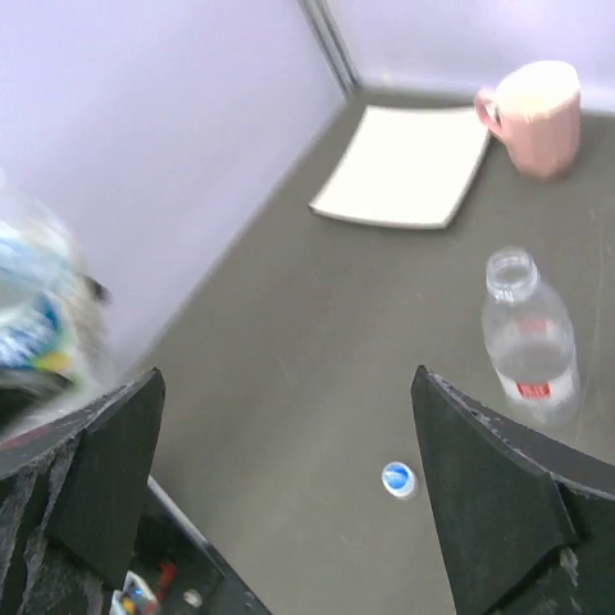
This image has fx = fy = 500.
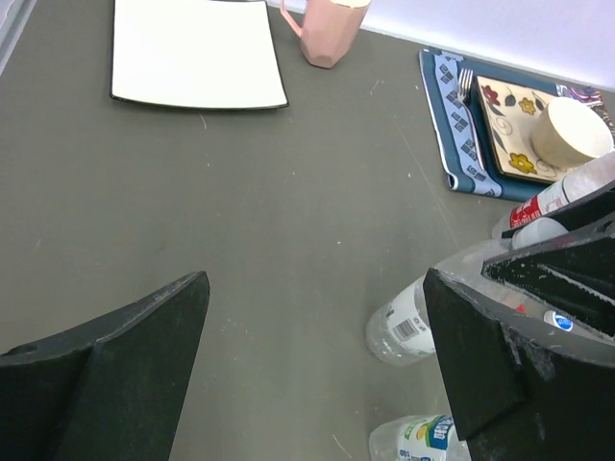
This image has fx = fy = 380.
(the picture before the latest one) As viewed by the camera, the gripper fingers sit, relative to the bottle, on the left.
